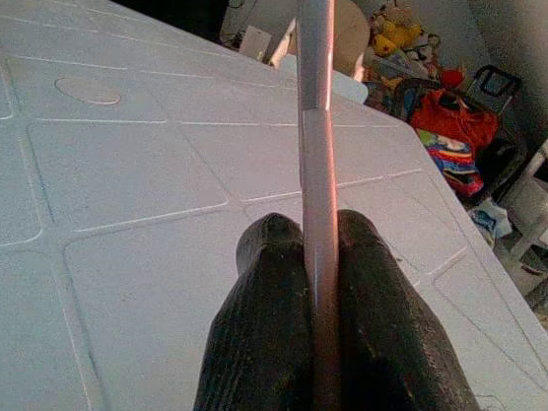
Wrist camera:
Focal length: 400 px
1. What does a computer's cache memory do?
It keeps often-used data close at hand so the processor can reach it quickly.
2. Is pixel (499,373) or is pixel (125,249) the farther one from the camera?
pixel (499,373)
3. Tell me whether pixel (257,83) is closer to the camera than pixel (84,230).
no
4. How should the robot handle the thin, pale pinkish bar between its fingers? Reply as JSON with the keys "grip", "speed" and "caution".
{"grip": "firm but gentle", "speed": "slow", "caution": "keep the long end from hitting things nearby"}
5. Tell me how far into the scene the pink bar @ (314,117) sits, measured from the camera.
approximately 8.6 centimetres
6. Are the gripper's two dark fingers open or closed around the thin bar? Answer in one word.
Closed
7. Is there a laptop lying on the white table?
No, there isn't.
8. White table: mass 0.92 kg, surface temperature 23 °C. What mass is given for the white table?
0.92 kg
